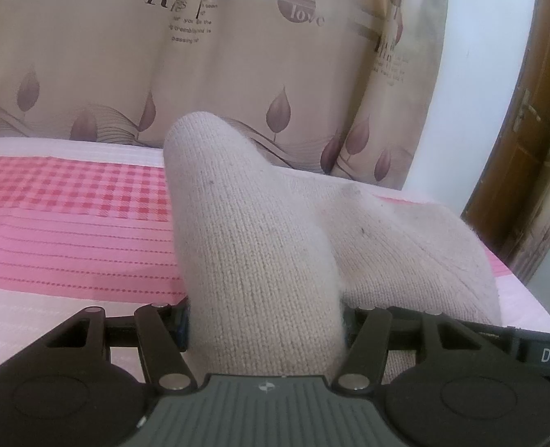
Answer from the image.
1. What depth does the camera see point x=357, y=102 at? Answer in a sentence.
It's about 61.0 cm away.
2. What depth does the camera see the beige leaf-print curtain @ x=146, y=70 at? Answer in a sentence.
It's about 44.0 cm away.
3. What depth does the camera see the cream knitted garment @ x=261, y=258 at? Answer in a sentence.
It's about 10.2 cm away.
